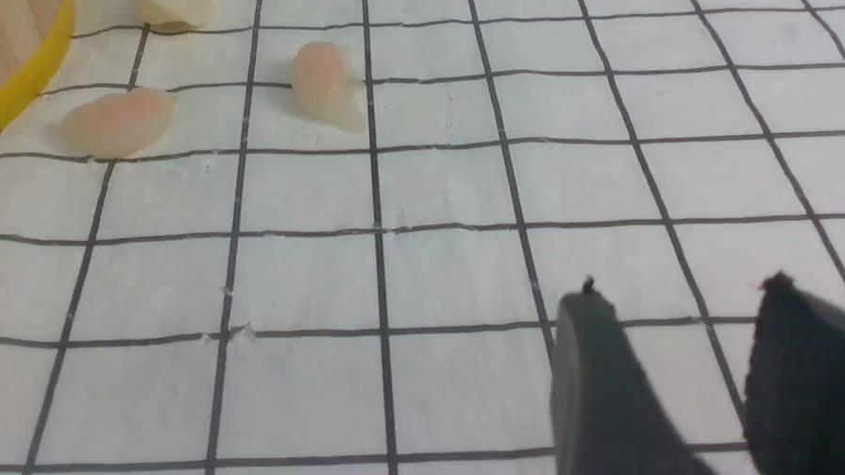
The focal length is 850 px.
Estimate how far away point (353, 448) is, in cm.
23.2
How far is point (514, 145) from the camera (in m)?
0.317
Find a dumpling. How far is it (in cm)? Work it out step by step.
Location: (325, 84)
Edge pixels: (292, 86), (363, 86)
Apparent span = 363 − 292 = 71 px
Actual span ≈ 3.0 cm
Depth = focal length × actual span ÷ apparent span = 850 × 3.0 ÷ 71 = 35.9 cm
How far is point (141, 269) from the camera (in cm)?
28.0
